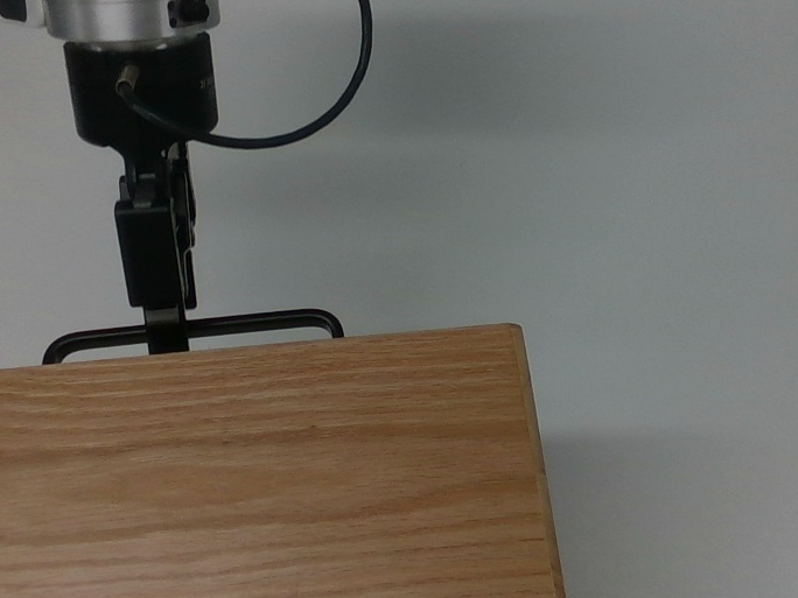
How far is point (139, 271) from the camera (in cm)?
54.8
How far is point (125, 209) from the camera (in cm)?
50.8
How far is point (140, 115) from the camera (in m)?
0.523
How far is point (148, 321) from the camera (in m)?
0.553
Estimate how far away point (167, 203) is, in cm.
51.3
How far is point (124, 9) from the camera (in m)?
0.498
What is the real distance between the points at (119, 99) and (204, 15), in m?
0.060
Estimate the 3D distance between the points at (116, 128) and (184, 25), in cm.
6.4
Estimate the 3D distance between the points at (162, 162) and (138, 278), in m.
0.063
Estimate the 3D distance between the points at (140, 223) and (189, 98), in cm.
7.1
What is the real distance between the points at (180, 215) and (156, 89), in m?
0.071
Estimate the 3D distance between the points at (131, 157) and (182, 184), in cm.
3.6
